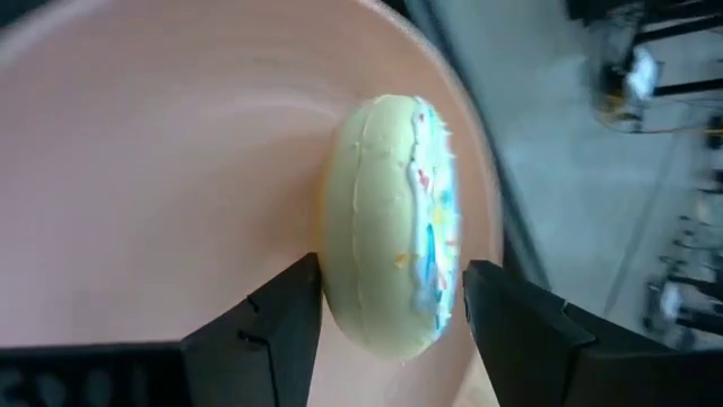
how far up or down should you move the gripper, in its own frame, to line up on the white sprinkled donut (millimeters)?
Up: 18 millimeters

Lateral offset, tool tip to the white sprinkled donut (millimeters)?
Left: 4 millimeters

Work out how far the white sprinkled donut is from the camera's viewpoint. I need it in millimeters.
90 millimeters

